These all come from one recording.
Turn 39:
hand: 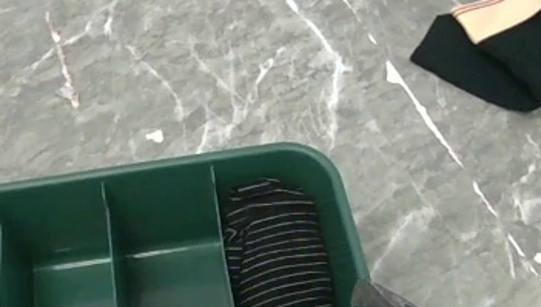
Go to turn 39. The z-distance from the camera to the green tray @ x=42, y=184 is 34cm.
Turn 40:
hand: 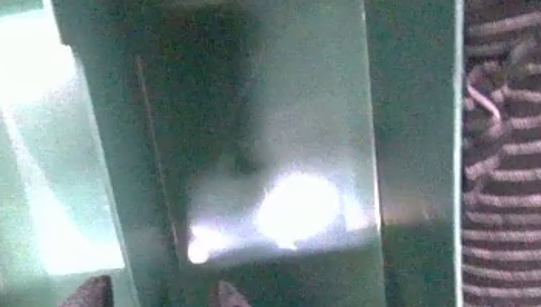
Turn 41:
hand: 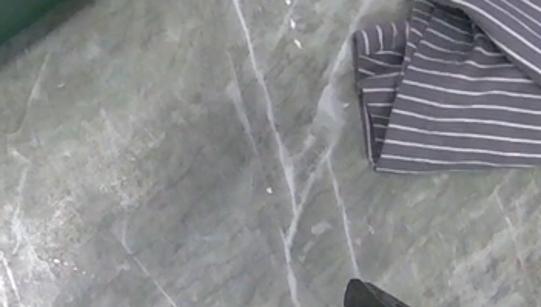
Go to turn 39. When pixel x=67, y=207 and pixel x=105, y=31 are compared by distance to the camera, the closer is pixel x=67, y=207.
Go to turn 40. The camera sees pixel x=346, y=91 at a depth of 18cm.
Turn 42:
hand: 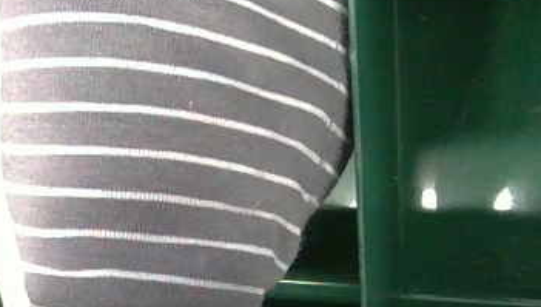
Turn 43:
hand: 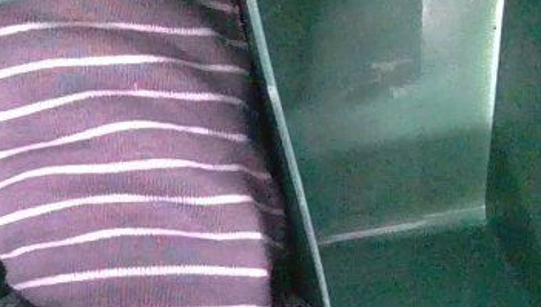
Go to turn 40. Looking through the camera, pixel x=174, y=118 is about 18cm away.
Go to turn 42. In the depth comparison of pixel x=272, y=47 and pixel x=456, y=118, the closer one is pixel x=272, y=47.
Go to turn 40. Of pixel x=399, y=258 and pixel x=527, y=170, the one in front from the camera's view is pixel x=527, y=170.
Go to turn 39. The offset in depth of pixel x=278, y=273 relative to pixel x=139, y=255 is -7cm.
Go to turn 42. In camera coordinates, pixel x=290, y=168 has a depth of 11cm.
